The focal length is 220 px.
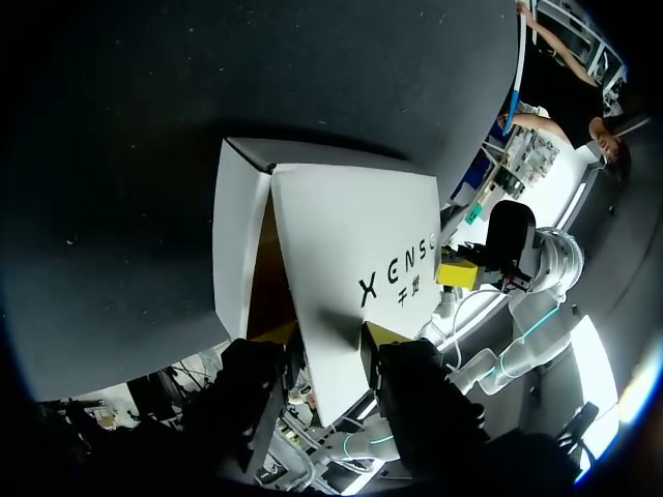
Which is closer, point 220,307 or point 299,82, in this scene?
point 299,82

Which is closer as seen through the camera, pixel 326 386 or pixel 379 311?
pixel 326 386

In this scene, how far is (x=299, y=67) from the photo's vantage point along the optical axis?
7.8cm

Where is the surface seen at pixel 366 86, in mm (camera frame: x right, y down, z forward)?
(21, -99, 111)

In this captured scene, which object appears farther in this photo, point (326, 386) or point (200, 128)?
point (326, 386)

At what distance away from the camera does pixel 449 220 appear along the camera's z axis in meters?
1.148

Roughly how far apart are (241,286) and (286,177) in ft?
0.185

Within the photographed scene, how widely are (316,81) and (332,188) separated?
61 mm

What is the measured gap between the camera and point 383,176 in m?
0.123

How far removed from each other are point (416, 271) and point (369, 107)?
0.440ft

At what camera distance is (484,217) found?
3625mm

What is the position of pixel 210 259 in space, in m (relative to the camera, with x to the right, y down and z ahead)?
(-0.078, 0.010, 0.123)

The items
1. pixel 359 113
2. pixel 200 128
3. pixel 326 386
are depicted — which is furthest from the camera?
pixel 359 113

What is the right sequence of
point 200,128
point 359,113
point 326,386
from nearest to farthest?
point 200,128 → point 326,386 → point 359,113

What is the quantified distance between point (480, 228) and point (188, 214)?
15.653ft

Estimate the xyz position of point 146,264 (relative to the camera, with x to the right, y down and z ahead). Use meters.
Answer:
(-0.102, 0.012, 0.087)

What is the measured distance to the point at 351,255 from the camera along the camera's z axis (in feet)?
0.346

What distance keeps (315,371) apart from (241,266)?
2.42 inches

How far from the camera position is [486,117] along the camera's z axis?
344mm

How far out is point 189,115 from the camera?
0.062m

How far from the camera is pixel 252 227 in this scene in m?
0.079

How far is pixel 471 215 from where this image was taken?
3.641m

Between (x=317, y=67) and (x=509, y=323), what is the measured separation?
537.6 cm
